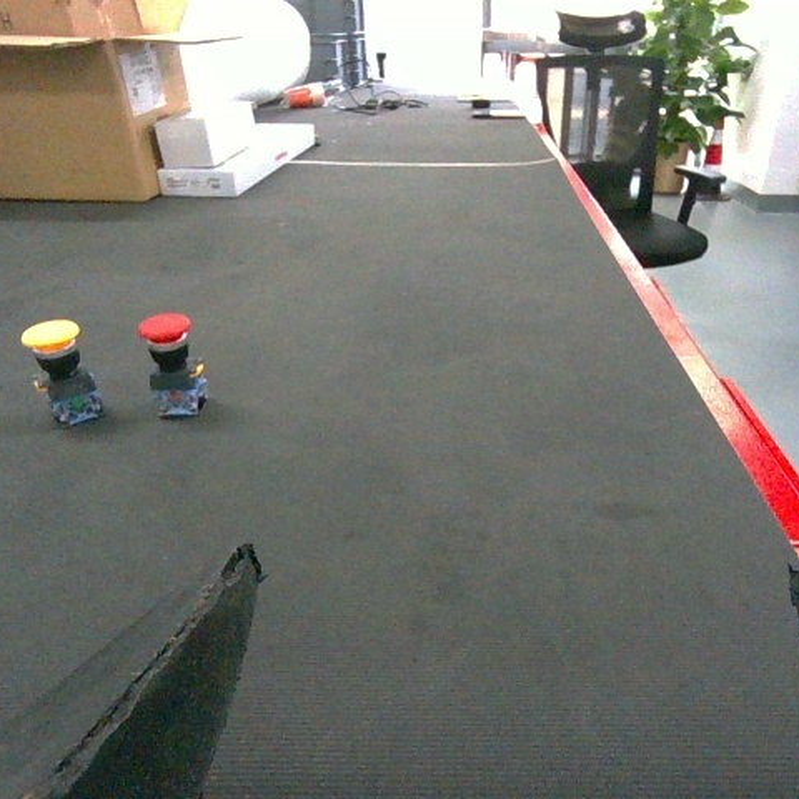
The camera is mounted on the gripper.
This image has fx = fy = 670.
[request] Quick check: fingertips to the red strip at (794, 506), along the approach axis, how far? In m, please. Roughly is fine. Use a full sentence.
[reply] In the pointing direction, the distance still to close between the jaws and the red strip at (794, 506) is 0.29 meters.
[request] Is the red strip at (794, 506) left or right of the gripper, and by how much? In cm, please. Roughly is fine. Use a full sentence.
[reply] The lateral move that lines the hand up with the red strip at (794, 506) is 21 centimeters to the right.
